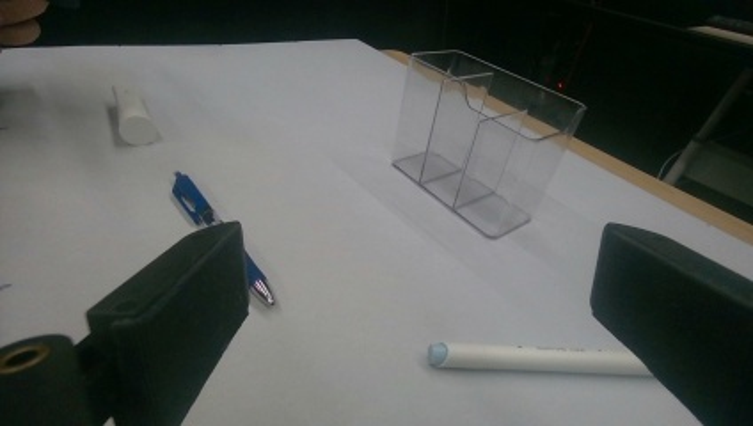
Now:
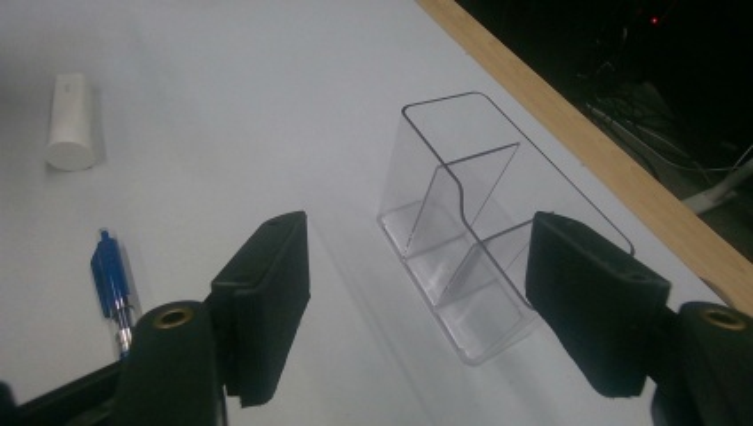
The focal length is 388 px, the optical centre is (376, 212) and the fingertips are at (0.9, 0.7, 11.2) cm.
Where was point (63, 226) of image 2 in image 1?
[140, 175]
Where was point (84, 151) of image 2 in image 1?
[150, 126]
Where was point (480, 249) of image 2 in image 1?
[489, 121]
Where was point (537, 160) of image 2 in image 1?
[510, 81]
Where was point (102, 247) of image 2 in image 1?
[179, 181]
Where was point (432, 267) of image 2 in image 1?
[443, 187]
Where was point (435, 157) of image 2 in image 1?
[440, 75]
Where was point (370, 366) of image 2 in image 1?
[414, 243]
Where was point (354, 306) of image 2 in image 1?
[390, 211]
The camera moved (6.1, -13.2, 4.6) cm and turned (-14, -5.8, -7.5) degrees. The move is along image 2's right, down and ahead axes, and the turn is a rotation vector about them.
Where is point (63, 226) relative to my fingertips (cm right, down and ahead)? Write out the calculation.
Same point in image 1: (140, 175)
Lens distortion: small
Without the rotation = (140, 175) rotated by (14, 5.8, 7.5) degrees = (191, 51)
Shift in y = 51 − 226 = -175 px
Pixels from centre = 51 − 212 = -161 px
Depth = (focal length × move down − pixels from centre × move ahead) / shift = (388 × (-13.2) − (-161) × 4.6) / (-175) = (-5121.6 − (-740.6)) / (-175) = -4381 / (-175) = 25.0 cm
Right of the camera ≈ -20.5 cm
Down from the camera ≈ 0.9 cm
From the fingertips = (right, down, depth) − fingertips = (-20.5, 0.9, 25.0) − (0.9, 0.7, 11.2) = (-21.4, 0.2, 13.8) cm
Between the fingers? no
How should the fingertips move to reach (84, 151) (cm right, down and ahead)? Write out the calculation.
Same point in image 1: (150, 126)
Lens distortion: small
Without the rotation = (150, 126) rotated by (14, 5.8, 7.5) degrees = (201, -2)
Shift in y = -2 − 151 = -153 px
Pixels from centre = -2 − 212 = -214 px
Depth = (focal length × move down − pixels from centre × move ahead) / shift = (388 × (-13.2) − (-214) × 4.6) / (-153) = (-5121.6 − (-984.4)) / (-153) = -4137.2 / (-153) = 27.0 cm
Right of the camera ≈ -20.6 cm
Down from the camera ≈ -4.3 cm
From the fingertips = (right, down, depth) − fingertips = (-20.6, -4.3, 27.0) − (0.9, 0.7, 11.2) = (-21.5, -5.0, 15.8) cm
Between the fingers? no
